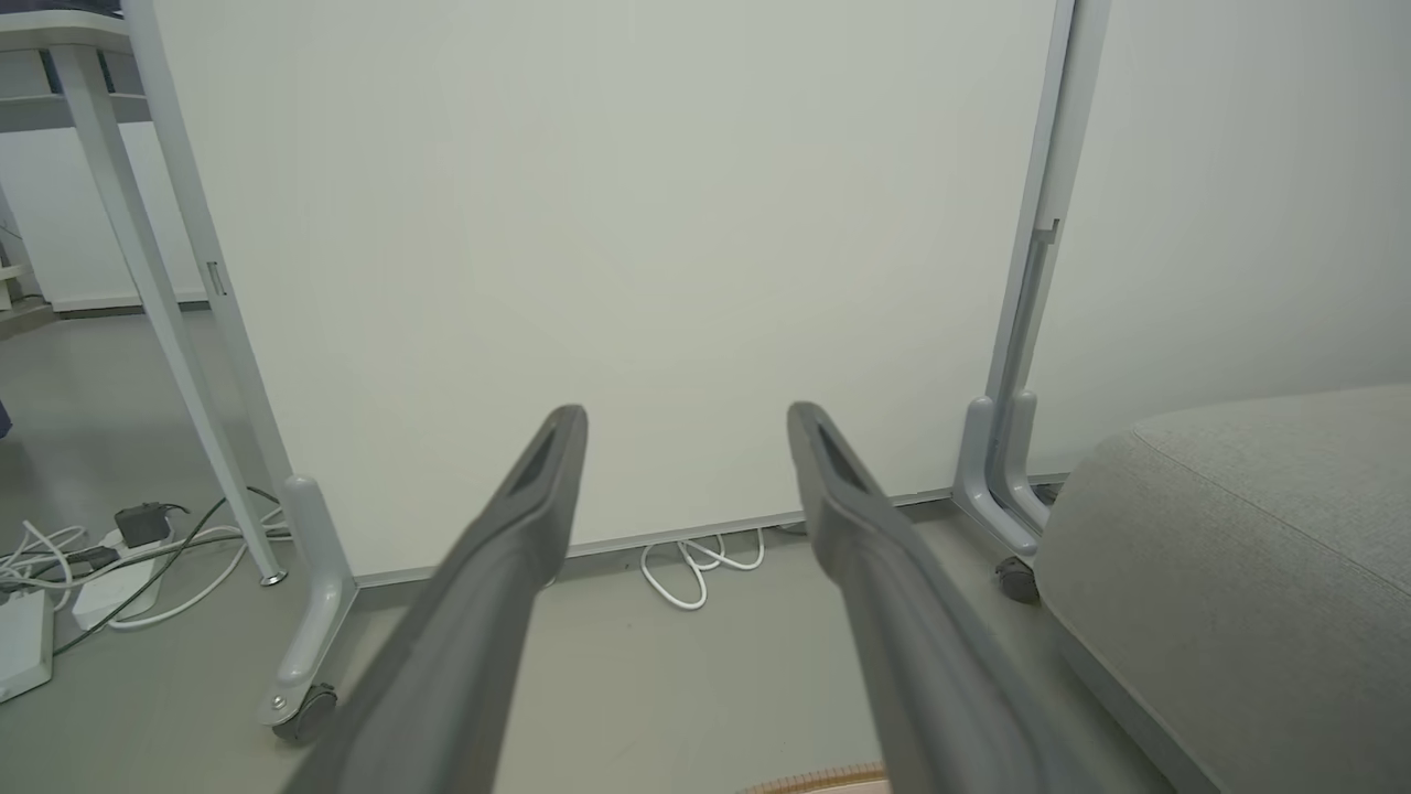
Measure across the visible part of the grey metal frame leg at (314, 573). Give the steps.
Real size ~ 24.3 cm
Edge pixels: (300, 706), (323, 497)
Size in pixels = sqrt((323 - 300)**2 + (706 - 497)**2) = 210 px
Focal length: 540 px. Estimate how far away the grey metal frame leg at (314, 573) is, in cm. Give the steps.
Distance from the camera = focal length * real size / size in pixels = 540 * 24.3 / 210 = 62.5 cm
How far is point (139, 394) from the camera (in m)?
1.58
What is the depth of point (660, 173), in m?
0.62
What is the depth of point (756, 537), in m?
0.92
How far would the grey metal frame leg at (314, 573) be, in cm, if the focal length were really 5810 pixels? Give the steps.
Distance from the camera = focal length * real size / size in pixels = 5810 * 24.3 / 210 = 672.3 cm
